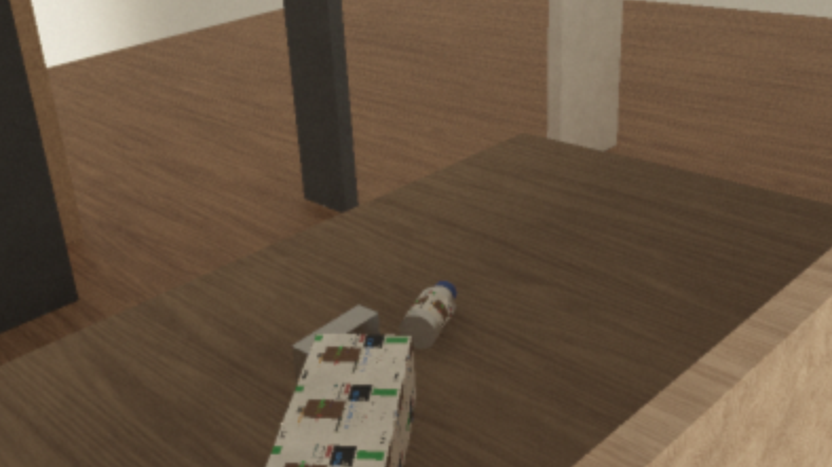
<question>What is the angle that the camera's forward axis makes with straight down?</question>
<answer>approx. 64°</answer>
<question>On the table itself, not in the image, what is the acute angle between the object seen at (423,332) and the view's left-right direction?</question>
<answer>approx. 70°</answer>
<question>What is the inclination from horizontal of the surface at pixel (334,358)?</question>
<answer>approx. 0°</answer>
